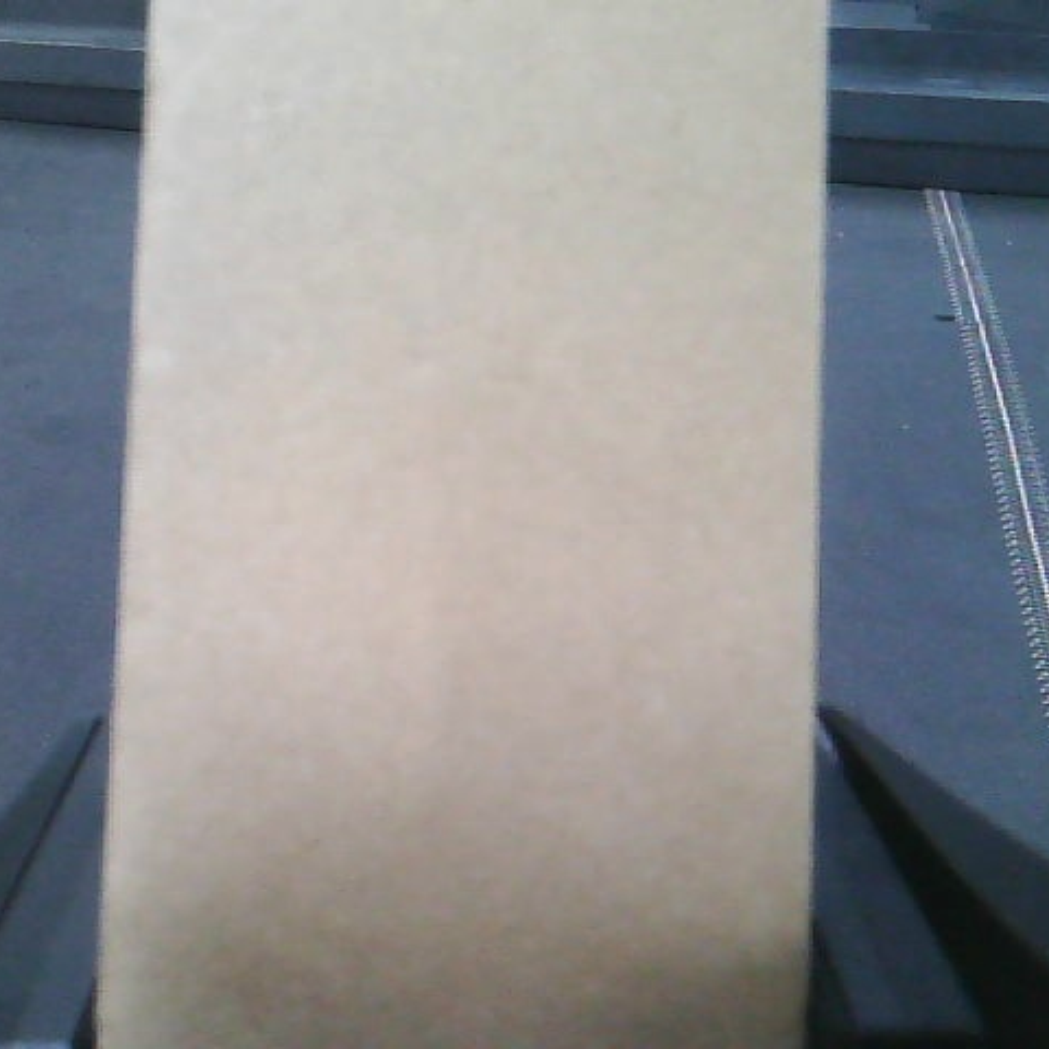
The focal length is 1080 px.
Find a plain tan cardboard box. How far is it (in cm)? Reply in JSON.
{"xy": [464, 776], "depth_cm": 8.0}
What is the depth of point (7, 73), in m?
0.901
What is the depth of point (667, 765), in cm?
8.0
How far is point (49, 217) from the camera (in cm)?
83.5
